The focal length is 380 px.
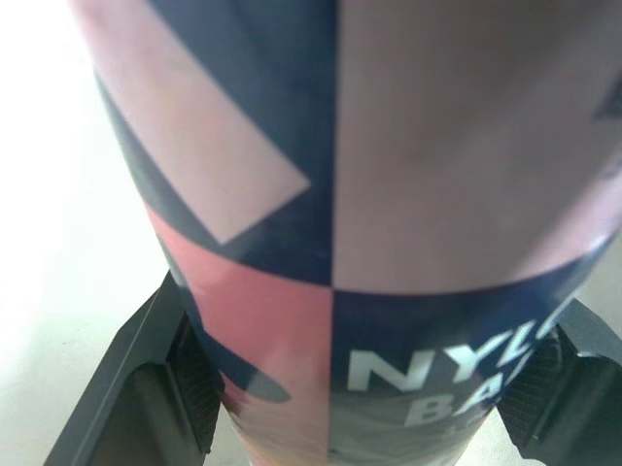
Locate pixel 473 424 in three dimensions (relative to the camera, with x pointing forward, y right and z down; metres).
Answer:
(0.067, 0.029, 0.034)

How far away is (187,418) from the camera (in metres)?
0.06

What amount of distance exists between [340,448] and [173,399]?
0.03 m

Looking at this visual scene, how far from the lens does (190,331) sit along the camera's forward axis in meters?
0.06

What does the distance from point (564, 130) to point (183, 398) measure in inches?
2.55

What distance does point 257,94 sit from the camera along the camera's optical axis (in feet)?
0.13

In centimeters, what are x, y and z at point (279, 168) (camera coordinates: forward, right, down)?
(4.3, -0.4, -0.7)

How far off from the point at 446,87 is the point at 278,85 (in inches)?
0.64

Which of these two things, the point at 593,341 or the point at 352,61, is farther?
the point at 593,341

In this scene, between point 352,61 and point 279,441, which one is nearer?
point 352,61

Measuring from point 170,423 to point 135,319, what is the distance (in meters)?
0.02

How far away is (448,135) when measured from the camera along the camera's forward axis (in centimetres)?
3.9

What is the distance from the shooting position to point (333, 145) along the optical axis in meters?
0.04

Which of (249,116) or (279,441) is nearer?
(249,116)

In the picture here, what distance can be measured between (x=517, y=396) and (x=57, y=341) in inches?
5.21

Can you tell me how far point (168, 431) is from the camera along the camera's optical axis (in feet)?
0.20

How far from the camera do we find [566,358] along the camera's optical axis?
59mm

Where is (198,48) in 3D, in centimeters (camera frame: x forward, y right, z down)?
(3.8, -1.1, -1.8)

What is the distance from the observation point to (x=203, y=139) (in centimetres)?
4.5

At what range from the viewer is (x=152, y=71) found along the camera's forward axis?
42 mm
